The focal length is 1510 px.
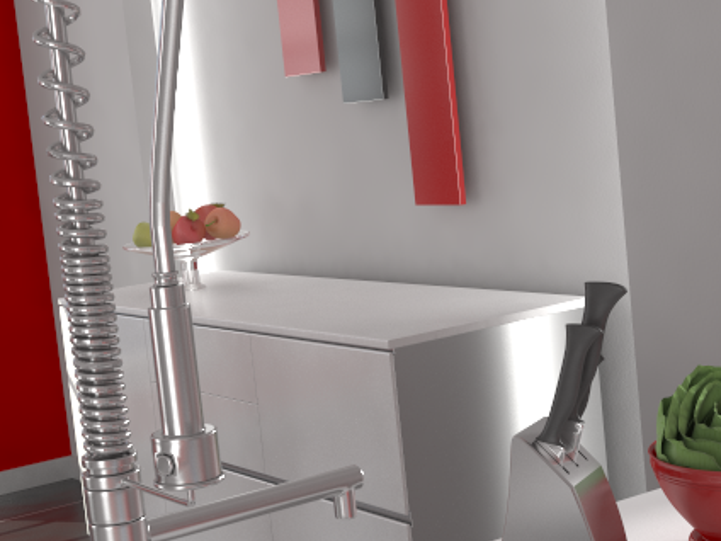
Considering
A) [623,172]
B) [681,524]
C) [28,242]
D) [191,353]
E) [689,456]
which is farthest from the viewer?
[28,242]

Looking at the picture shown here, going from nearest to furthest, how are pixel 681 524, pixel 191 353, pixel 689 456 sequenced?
1. pixel 191 353
2. pixel 689 456
3. pixel 681 524

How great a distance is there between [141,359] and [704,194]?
1852 millimetres

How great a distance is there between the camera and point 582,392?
1544 millimetres

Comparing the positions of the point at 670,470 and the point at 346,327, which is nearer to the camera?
the point at 670,470

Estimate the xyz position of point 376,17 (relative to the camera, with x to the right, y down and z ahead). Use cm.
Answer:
(4, -71, 424)

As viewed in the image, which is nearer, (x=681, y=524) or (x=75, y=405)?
(x=681, y=524)

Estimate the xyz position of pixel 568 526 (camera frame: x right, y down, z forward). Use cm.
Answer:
(21, 26, 153)

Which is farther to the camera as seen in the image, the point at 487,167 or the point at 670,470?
the point at 487,167

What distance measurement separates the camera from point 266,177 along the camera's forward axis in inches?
195

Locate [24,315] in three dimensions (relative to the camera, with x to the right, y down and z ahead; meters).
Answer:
(-1.35, 0.18, 5.99)

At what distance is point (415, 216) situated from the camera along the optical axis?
4319 millimetres

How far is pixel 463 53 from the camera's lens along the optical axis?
4040mm

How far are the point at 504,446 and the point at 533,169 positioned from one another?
76 centimetres

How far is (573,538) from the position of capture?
153 centimetres

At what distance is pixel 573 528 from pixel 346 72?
2992 mm

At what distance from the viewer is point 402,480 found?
11.0 feet

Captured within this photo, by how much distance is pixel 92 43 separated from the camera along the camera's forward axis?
17.7ft

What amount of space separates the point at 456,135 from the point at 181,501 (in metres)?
3.14

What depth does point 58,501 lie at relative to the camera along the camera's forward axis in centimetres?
576

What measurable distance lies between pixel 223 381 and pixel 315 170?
38.4 inches

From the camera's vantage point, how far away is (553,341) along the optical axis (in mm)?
3605

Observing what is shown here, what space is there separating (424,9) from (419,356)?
111 cm
